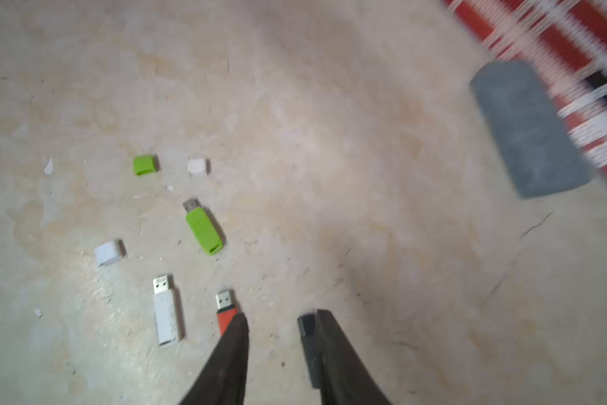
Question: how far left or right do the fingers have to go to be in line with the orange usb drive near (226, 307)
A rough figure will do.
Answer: Just about 5 cm left.

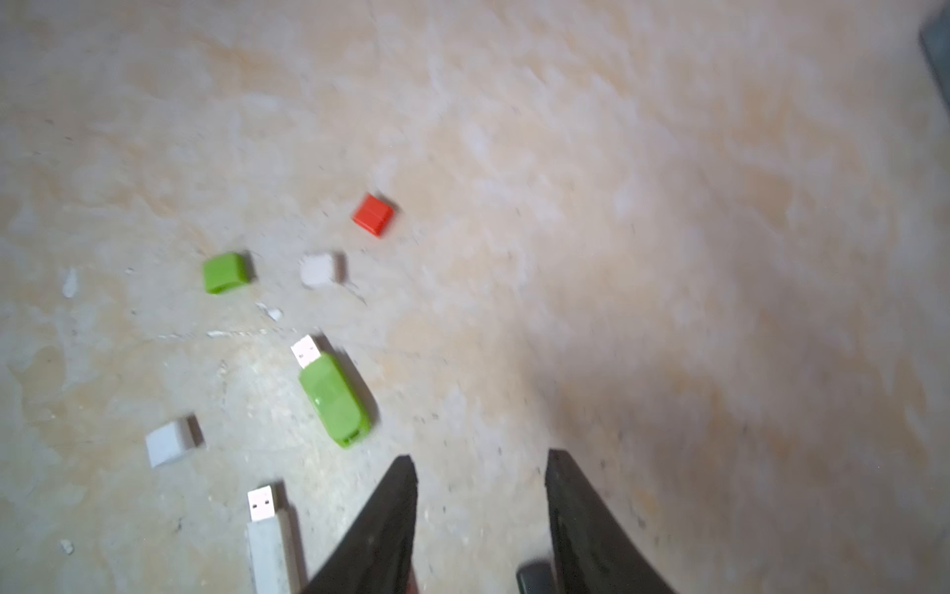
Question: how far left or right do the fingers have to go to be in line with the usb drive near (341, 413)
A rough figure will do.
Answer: Just about 7 cm left.

